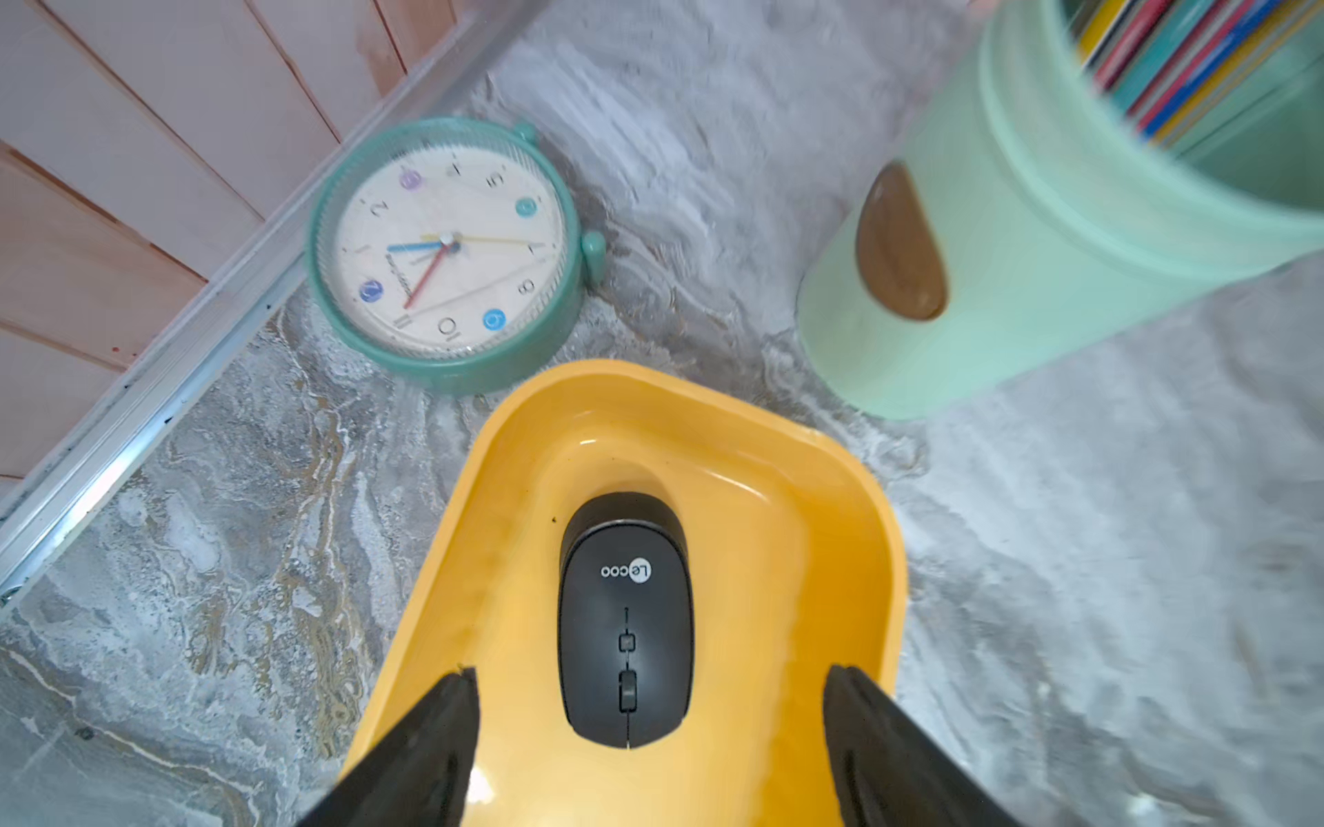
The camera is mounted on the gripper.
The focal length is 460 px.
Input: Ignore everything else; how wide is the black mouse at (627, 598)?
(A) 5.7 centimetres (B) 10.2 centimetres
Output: (A)
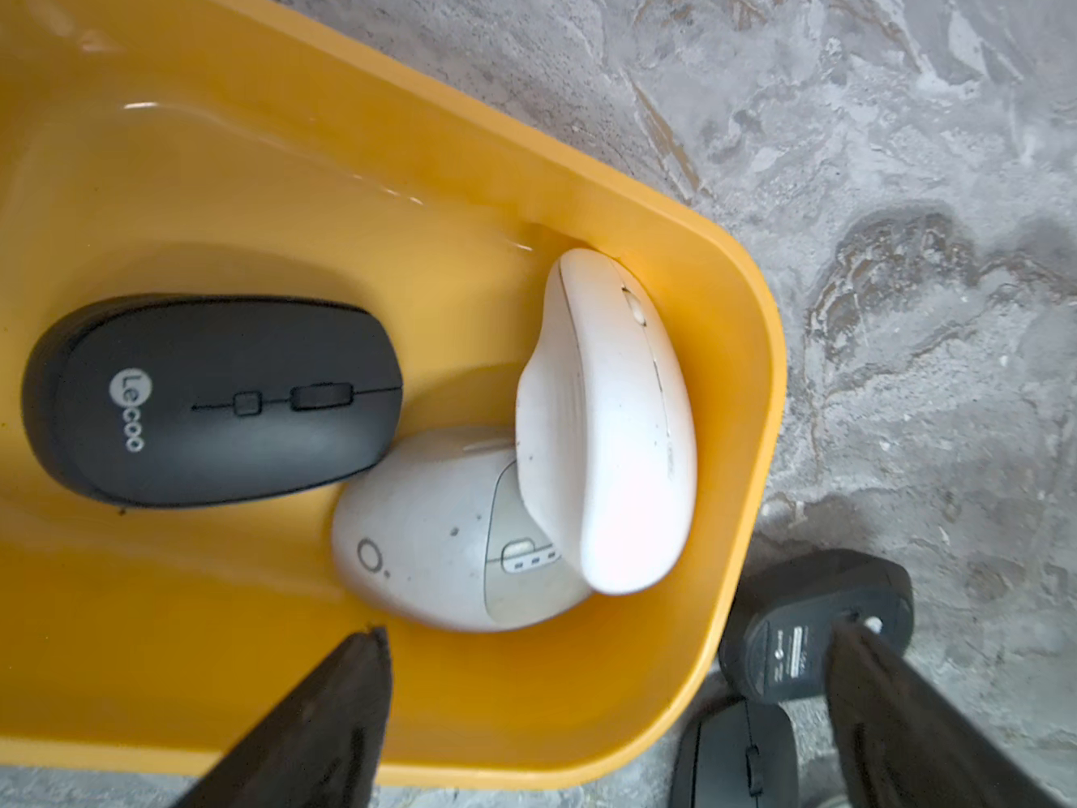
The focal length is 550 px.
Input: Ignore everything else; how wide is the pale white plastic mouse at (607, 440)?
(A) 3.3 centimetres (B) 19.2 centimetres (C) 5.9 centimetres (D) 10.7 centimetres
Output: (C)
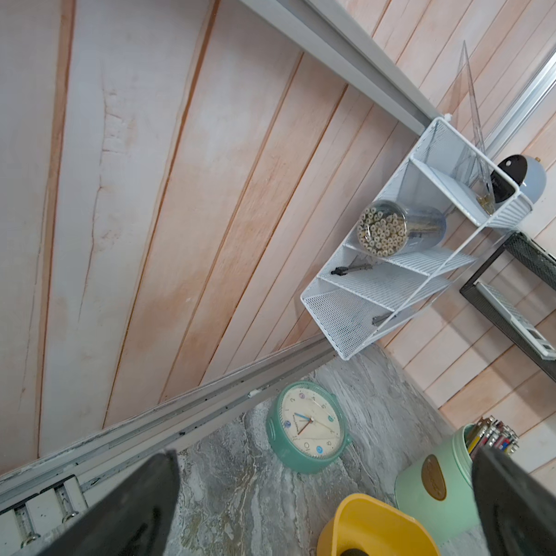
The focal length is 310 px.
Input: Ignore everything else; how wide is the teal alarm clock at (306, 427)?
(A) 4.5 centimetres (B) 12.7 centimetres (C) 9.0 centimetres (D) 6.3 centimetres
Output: (B)
